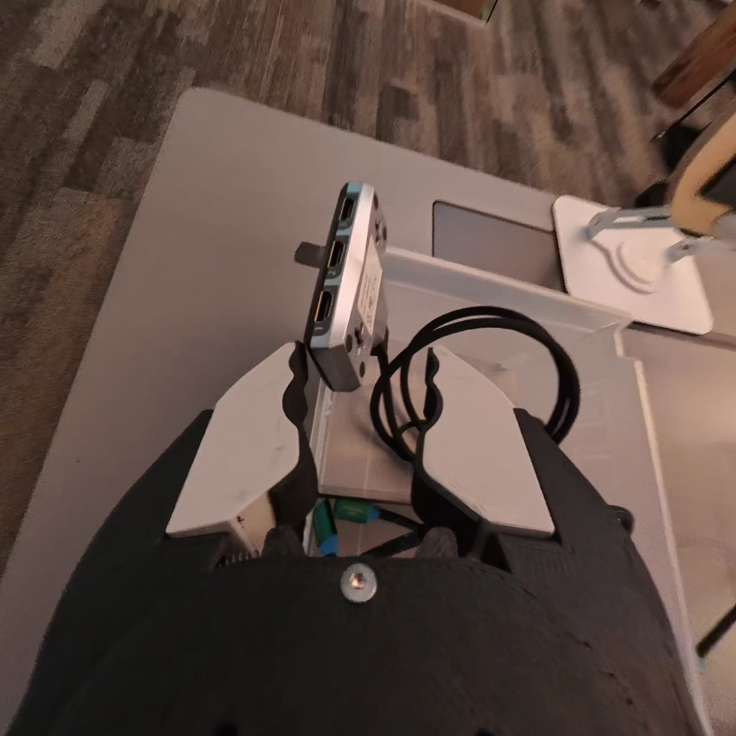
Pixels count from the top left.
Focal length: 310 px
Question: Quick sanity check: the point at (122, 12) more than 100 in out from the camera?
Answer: No.

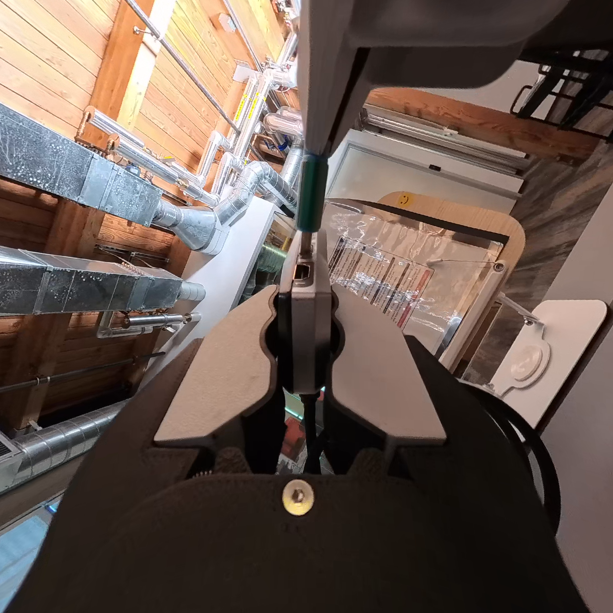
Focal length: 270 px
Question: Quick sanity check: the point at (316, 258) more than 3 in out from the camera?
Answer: Yes.

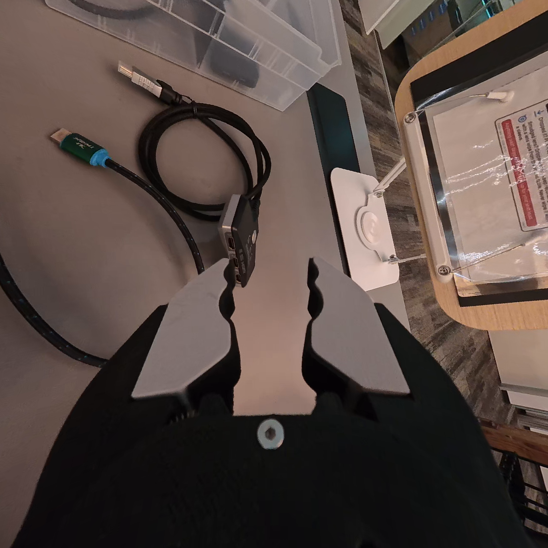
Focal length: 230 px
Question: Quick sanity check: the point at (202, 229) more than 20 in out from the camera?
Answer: No.

